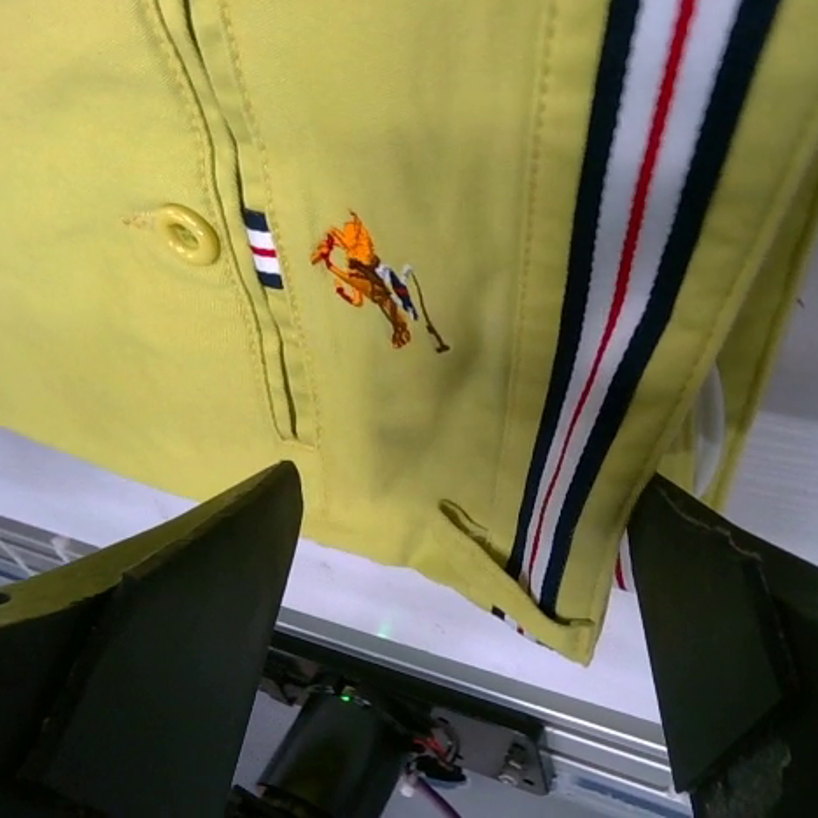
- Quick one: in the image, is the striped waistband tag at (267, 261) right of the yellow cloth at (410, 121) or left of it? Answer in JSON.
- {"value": "left"}
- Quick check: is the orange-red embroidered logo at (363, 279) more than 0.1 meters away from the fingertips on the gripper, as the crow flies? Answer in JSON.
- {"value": false}
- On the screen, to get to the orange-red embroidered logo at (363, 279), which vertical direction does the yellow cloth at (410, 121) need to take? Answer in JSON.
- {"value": "down"}
